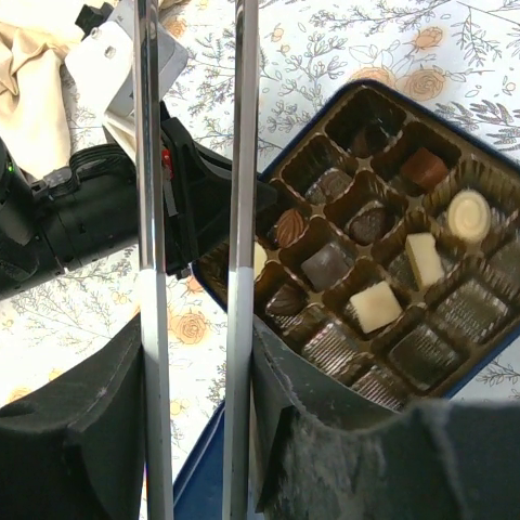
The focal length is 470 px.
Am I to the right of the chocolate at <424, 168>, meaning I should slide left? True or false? false
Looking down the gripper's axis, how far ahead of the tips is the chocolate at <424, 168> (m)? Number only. 0.163
